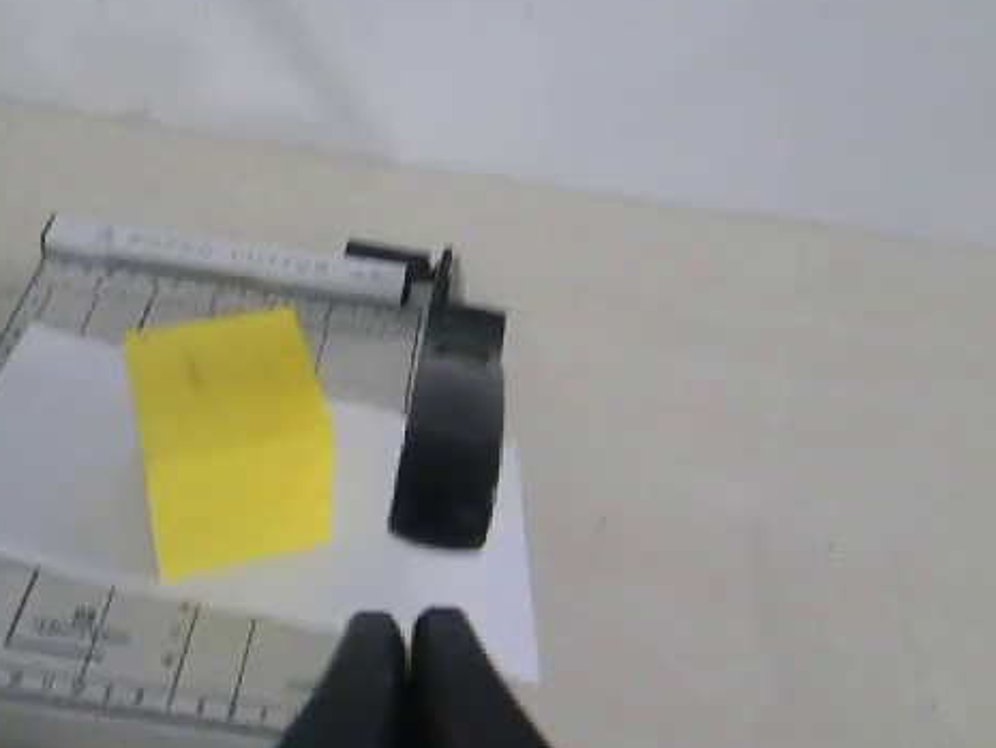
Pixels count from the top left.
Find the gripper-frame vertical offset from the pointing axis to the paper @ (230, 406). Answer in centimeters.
5.3 down

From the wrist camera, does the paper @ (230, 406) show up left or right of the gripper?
left

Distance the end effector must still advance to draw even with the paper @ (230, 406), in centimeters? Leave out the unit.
22.9

